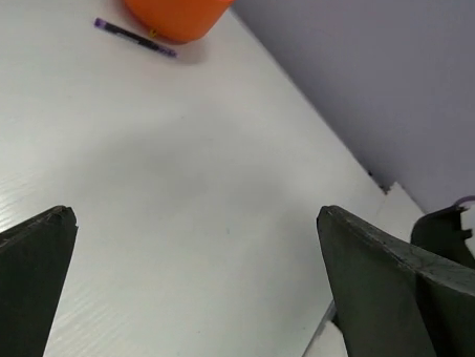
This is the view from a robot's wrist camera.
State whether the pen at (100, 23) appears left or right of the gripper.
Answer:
left
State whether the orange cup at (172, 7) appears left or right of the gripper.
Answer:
left
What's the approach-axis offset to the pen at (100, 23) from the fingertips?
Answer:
36.6 cm
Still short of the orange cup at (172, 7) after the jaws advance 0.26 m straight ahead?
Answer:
yep
